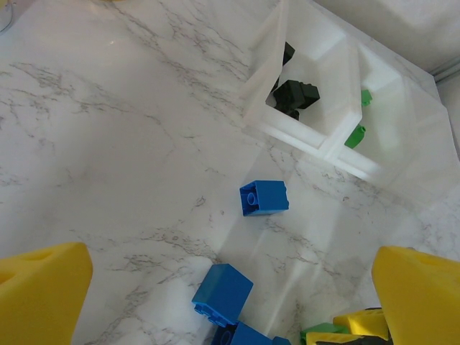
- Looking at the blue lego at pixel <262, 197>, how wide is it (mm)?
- 34 millimetres
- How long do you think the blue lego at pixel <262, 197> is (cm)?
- 5 centimetres
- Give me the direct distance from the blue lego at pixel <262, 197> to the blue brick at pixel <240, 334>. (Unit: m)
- 0.12 metres
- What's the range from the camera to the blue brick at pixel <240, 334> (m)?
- 0.23 metres
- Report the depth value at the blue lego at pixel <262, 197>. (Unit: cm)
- 29 centimetres
